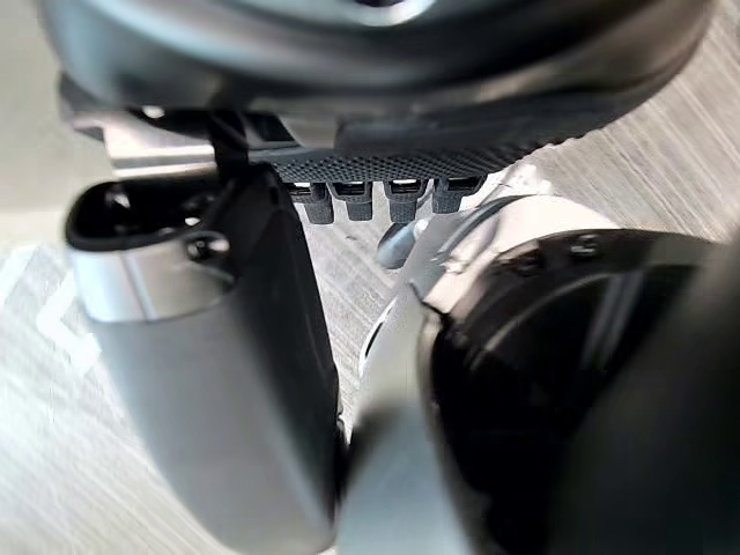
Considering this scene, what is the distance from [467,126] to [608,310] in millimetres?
46

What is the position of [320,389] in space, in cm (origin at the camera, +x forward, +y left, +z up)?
(6.5, 1.0, -2.0)

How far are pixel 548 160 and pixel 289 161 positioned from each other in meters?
0.633

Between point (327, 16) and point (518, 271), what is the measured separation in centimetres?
6.3

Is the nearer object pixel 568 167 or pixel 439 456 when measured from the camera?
pixel 439 456

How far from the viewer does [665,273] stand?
6.3cm

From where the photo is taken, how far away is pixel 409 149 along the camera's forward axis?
6.4cm

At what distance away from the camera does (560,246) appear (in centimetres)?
8.2

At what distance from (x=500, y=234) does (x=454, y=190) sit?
0.82 inches

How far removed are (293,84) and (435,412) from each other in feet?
0.203

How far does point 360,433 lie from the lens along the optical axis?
78 millimetres

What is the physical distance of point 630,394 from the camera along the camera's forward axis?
0.089 m

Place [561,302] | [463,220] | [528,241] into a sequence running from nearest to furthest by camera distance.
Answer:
[561,302], [528,241], [463,220]

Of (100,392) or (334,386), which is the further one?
(100,392)

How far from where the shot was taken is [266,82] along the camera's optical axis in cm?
4.5

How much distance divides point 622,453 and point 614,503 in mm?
11

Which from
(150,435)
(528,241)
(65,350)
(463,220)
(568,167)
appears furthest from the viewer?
(65,350)

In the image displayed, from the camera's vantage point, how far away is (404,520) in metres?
0.062

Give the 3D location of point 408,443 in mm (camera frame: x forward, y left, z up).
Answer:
(69, -6, -31)

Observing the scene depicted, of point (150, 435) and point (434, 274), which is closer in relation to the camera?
point (150, 435)

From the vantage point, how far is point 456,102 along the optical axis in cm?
4.9

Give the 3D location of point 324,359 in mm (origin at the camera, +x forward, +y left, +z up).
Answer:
(68, 10, -15)

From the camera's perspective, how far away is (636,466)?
0.259 feet
